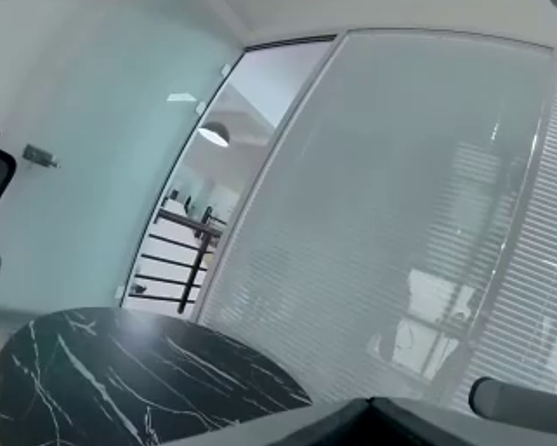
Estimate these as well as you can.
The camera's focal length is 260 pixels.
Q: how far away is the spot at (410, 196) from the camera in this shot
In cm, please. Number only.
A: 84
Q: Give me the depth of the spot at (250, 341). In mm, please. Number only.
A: 1049
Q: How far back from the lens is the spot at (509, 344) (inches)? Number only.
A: 19
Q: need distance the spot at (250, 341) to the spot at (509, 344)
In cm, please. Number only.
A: 96
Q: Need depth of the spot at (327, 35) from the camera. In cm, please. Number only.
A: 148
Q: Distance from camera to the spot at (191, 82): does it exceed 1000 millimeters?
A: Yep.
